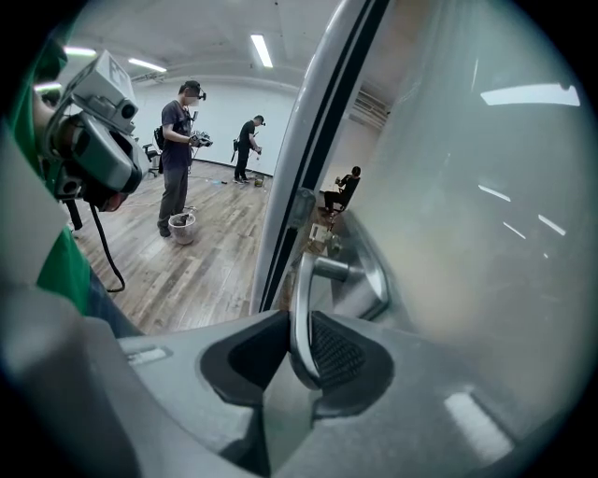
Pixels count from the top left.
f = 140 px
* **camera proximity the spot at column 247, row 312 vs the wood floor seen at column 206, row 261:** the spot at column 247, row 312
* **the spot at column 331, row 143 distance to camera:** 0.17 m
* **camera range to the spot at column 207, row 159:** 3.62 m
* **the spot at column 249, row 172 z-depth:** 4.00 m
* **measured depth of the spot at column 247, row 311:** 1.01 m
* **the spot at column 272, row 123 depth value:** 3.30 m
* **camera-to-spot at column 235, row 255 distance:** 1.43 m
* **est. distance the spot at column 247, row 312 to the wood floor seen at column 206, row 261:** 0.66 m
